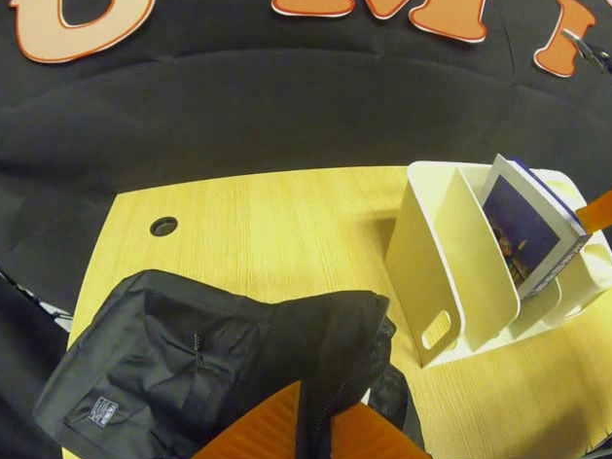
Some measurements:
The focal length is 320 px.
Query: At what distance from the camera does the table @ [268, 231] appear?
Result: The table @ [268, 231] has a depth from the camera of 56.8 cm.
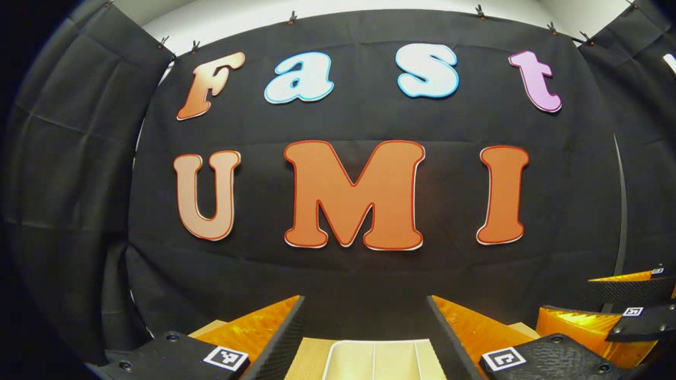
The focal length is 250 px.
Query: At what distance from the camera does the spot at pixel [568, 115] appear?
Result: The spot at pixel [568, 115] has a depth from the camera of 53.0 cm.
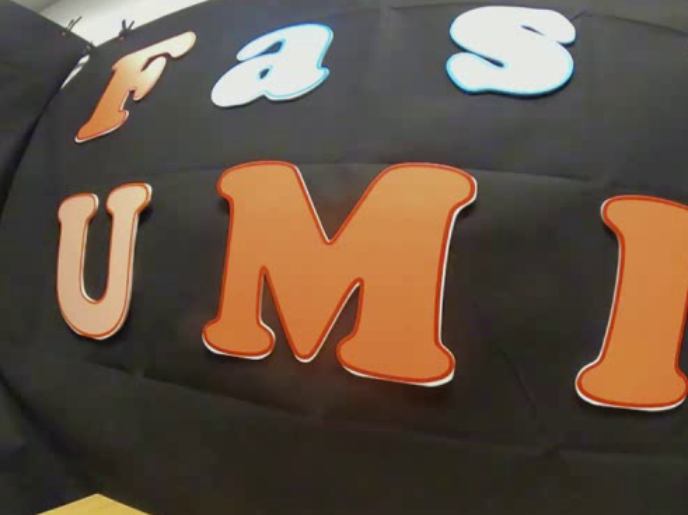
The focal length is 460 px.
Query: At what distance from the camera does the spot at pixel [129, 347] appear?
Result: The spot at pixel [129, 347] has a depth from the camera of 67.3 cm.
